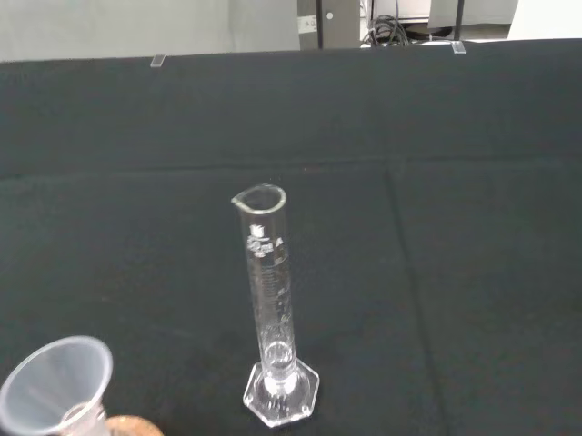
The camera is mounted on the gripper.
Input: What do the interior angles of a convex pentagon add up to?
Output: They add up to 540 degrees.
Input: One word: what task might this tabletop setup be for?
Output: Pouring
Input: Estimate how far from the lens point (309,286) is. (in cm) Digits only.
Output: 53.0
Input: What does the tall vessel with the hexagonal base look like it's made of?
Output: It looks like clear glass or clear plastic.
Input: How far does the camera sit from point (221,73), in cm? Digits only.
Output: 88.4
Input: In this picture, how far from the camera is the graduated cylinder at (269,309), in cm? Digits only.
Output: 36.6
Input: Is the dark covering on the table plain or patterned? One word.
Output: Plain
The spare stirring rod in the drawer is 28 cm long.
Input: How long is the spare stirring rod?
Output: The spare stirring rod is 28 cm long.
